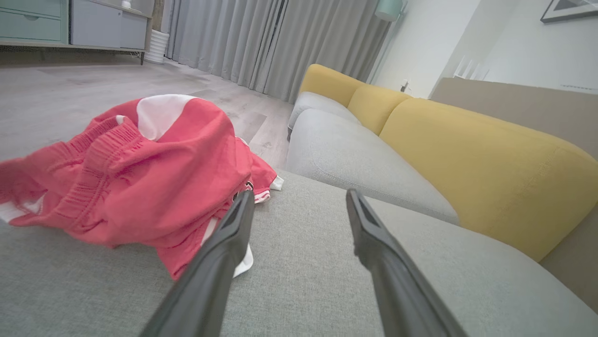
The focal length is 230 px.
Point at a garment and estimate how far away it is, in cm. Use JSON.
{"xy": [140, 177], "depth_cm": 15.8}
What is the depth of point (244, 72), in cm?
343.4
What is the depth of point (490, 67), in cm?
154.9
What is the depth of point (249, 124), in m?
1.92
